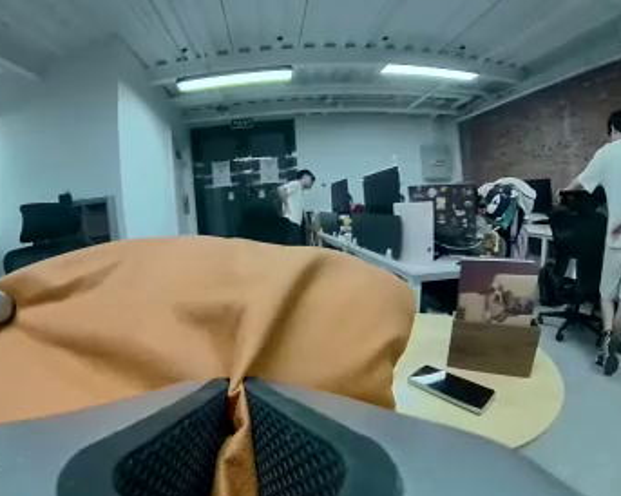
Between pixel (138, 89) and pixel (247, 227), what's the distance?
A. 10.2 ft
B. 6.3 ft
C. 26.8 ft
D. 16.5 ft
B
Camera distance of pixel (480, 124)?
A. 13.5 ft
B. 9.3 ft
A
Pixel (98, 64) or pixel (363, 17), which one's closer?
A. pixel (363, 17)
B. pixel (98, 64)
B
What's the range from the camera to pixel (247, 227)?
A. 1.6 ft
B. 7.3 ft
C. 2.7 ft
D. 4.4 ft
B
